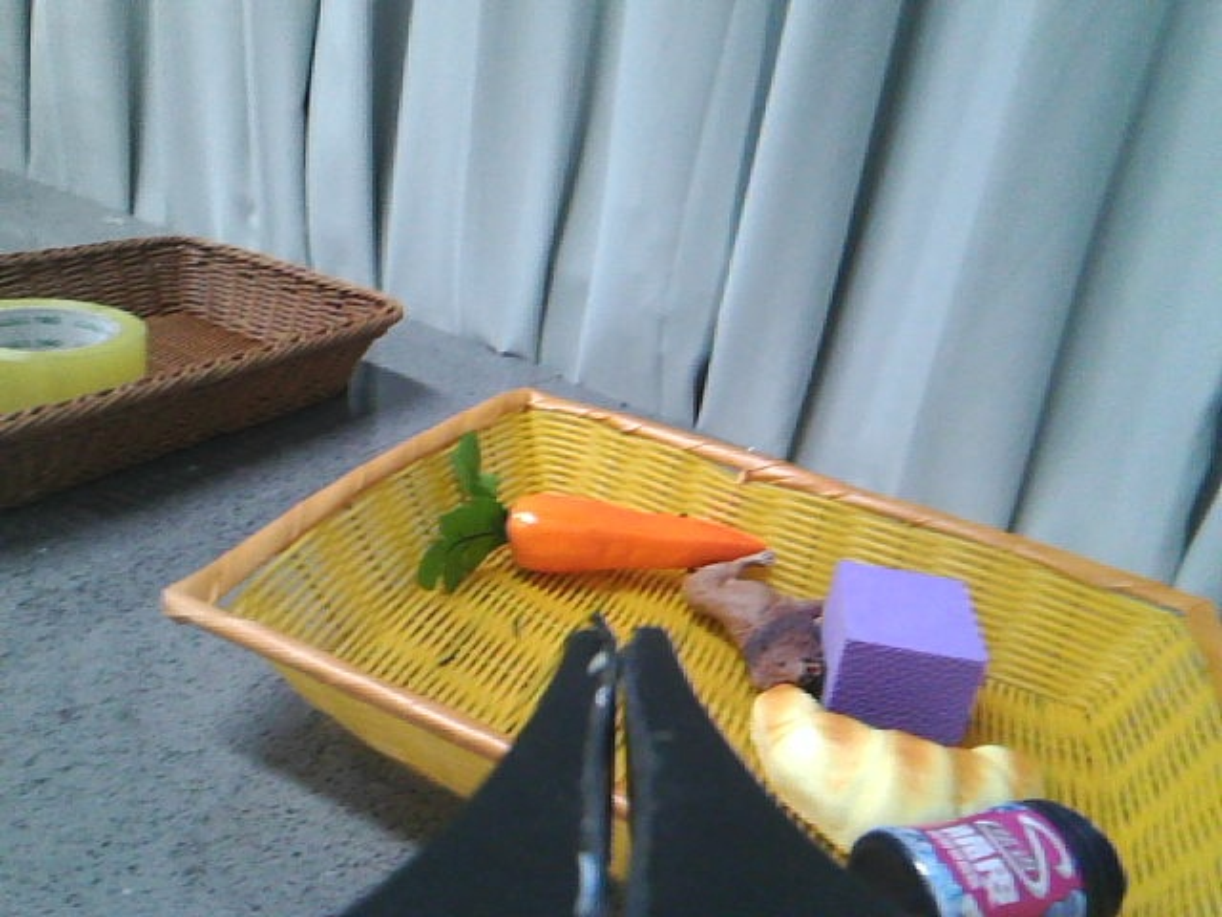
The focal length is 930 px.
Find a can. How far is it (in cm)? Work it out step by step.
Position in the image: (993, 864)
Endpoints: (850, 858), (1117, 858)
Span in pixels = 1117 - 850 = 267 px
Physical span ≈ 8.8 cm
Distance from the camera = focal length × physical span / span in pixels = 930 × 8.8 / 267 = 30.7 cm
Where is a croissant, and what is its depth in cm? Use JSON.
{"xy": [871, 767], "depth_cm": 35.2}
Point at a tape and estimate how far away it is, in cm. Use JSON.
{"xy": [60, 350], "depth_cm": 51.3}
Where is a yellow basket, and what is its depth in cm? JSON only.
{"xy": [342, 499], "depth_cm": 42.4}
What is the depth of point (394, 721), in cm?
32.0
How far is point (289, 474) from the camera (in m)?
0.57
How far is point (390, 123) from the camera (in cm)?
83.0
